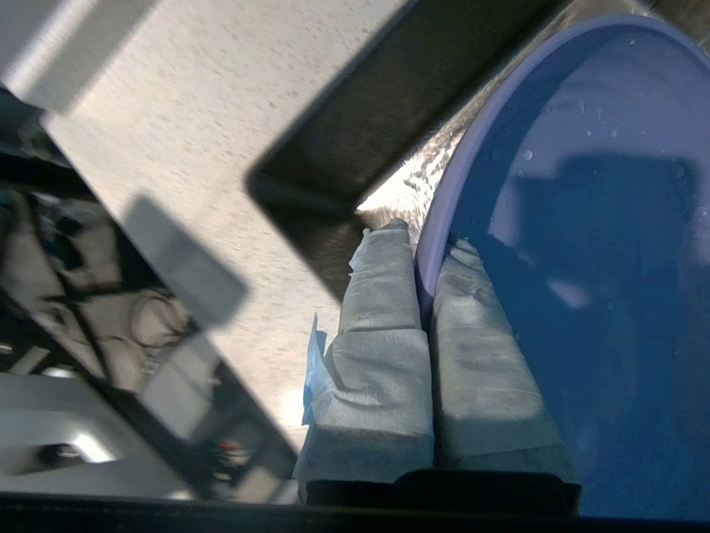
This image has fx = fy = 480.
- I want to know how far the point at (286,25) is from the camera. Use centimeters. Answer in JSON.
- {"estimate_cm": 36.4}
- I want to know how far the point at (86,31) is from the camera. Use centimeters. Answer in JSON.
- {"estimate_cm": 38.4}
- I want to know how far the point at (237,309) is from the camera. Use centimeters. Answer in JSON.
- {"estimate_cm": 36.7}
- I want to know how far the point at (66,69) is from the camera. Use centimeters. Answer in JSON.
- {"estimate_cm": 39.3}
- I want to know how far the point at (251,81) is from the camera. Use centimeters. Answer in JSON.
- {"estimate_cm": 37.0}
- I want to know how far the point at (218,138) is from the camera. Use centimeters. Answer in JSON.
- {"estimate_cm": 37.6}
